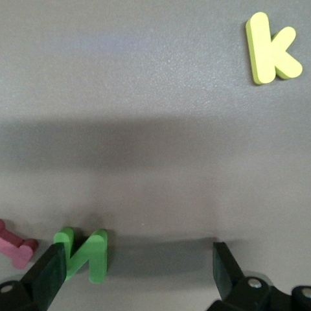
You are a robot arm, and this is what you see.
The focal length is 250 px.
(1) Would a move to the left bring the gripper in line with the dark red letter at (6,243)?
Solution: yes
